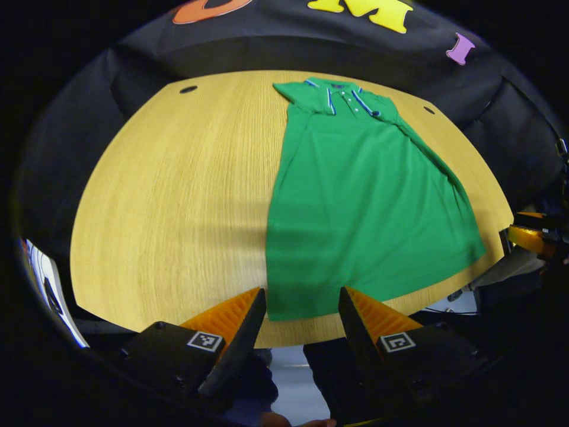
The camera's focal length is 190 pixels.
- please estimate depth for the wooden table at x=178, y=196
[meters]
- 0.219 m.
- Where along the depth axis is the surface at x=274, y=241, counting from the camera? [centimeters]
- 19.7 cm.
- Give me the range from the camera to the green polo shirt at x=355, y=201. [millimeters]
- 223 mm.
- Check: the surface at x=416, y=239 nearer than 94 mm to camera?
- No.
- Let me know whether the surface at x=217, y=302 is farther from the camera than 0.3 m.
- No.
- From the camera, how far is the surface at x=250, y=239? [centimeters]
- 19.9 cm.
